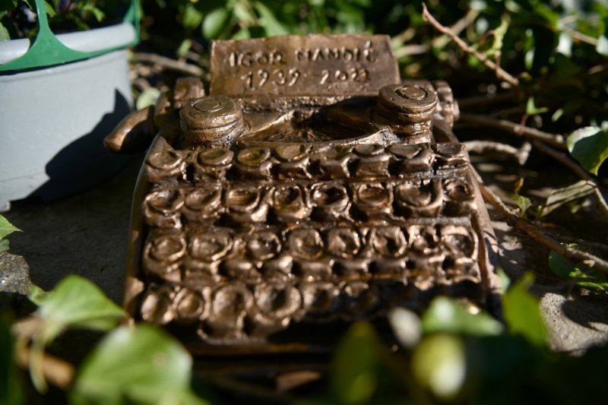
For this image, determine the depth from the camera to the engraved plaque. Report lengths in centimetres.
56.1 cm
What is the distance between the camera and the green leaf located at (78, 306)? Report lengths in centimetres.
39.2 cm
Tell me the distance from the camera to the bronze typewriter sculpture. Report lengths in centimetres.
46.5 cm
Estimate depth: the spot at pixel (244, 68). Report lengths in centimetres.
56.0 cm
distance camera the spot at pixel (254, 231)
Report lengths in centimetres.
45.9 cm
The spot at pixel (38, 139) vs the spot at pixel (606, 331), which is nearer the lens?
the spot at pixel (606, 331)
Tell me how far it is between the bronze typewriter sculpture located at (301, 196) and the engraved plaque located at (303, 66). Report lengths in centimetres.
13.5 cm
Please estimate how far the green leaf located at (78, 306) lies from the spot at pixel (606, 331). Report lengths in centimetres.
31.5 cm
